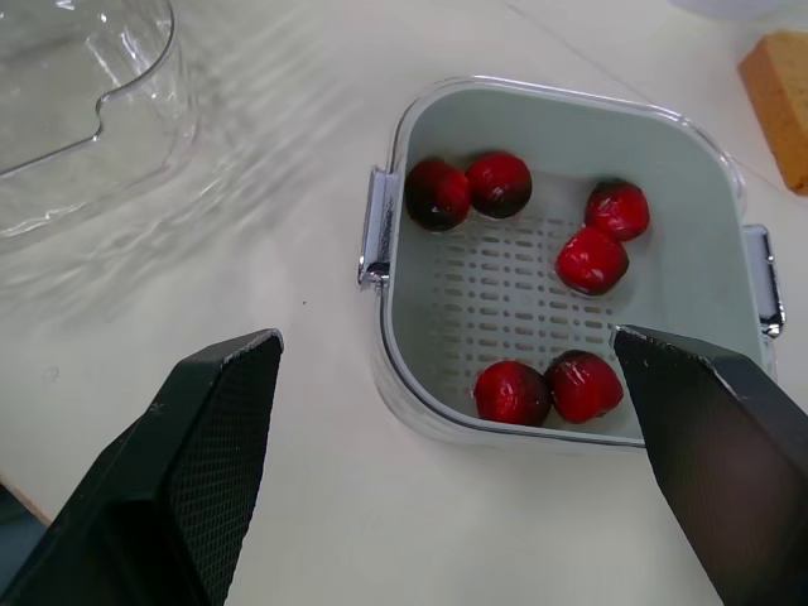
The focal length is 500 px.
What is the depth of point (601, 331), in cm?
24.0
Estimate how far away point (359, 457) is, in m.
0.223
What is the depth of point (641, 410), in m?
0.091
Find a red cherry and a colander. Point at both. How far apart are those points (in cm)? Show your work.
Red cherry: at (585, 385), depth ≈ 20.6 cm
Colander: at (472, 297), depth ≈ 24.0 cm
Offset across the image ≈ 5.6 cm
Depth offset = 24.0 - 20.6 = 3.4 cm
Total distance = √(offset across the image² + depth offset²) = √(5.6² + 3.4²) = 6.6 cm
